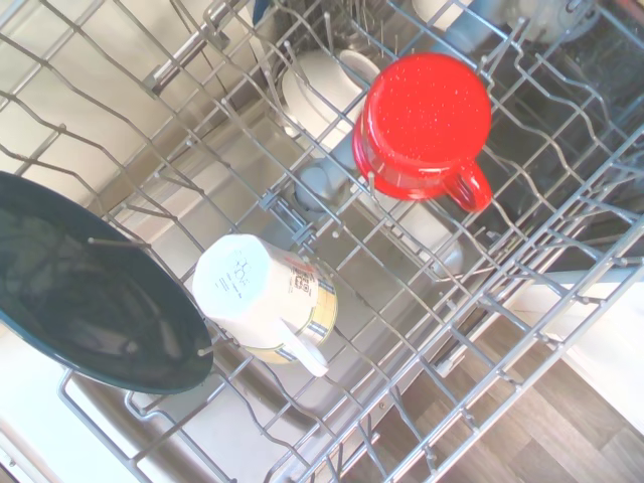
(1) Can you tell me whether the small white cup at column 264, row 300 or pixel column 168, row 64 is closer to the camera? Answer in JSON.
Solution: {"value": "small white cup at column 264, row 300"}
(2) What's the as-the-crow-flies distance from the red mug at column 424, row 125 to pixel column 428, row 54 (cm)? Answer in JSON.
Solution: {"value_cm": 4.4}
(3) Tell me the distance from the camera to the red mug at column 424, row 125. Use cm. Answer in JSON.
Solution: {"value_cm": 37.5}
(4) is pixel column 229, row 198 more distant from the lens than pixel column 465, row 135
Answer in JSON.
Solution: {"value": true}
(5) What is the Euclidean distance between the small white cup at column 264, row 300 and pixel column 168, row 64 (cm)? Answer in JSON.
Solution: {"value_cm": 27.8}
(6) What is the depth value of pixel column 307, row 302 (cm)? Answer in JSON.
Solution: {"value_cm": 40.5}
